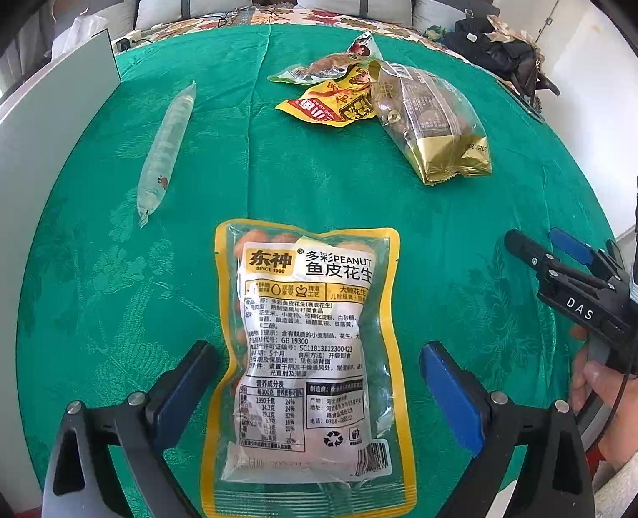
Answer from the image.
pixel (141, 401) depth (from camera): 6 centimeters
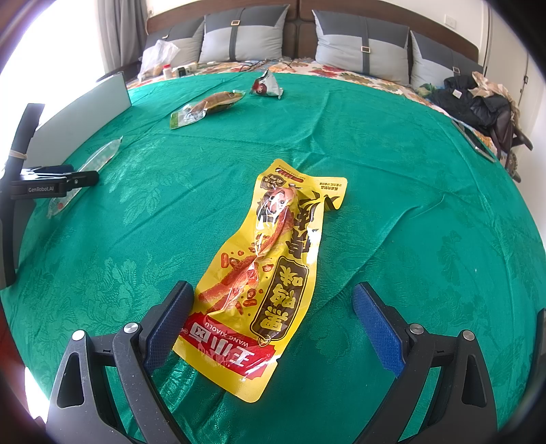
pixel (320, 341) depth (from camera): 10 centimeters
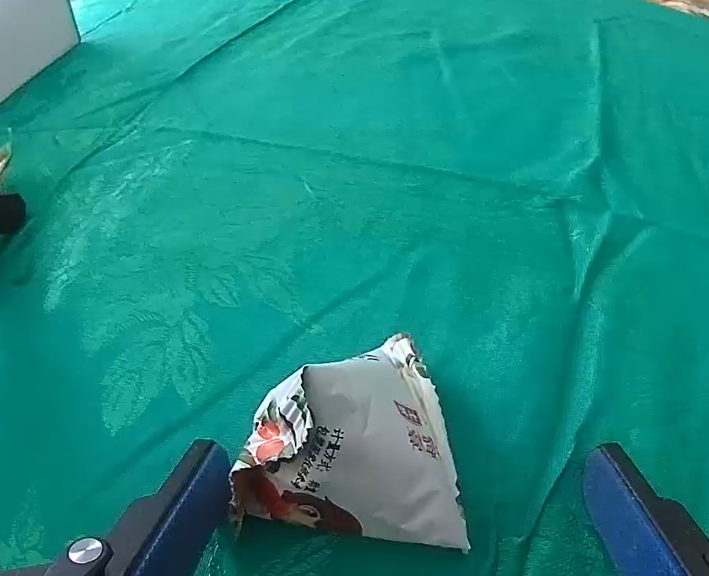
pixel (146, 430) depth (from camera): 13 centimeters
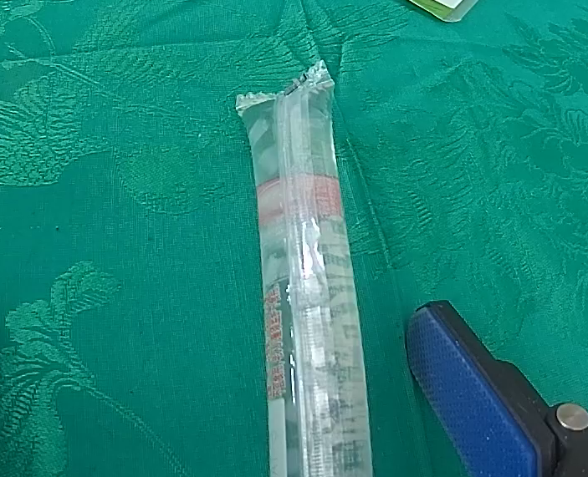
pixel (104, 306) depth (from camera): 11 centimeters
